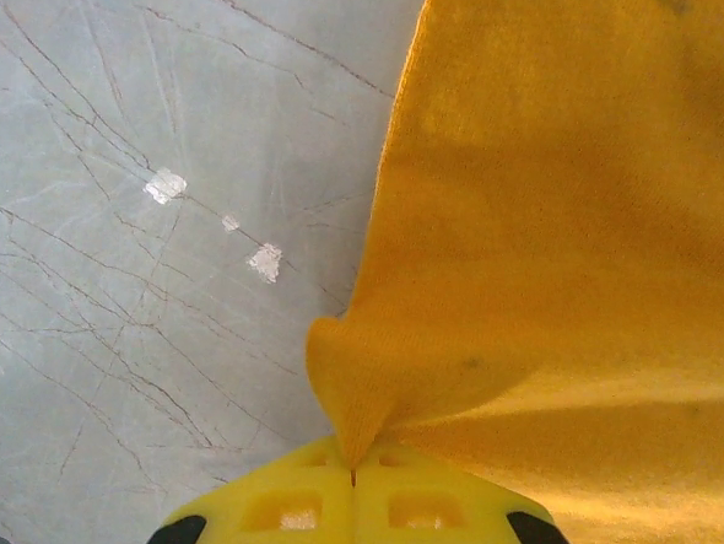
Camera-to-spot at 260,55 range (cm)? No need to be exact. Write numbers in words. nine centimetres
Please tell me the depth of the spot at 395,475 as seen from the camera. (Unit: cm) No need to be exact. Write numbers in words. seven centimetres
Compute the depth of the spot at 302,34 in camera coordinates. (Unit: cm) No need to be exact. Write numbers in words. nine centimetres
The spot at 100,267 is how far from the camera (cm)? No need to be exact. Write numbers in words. eleven centimetres
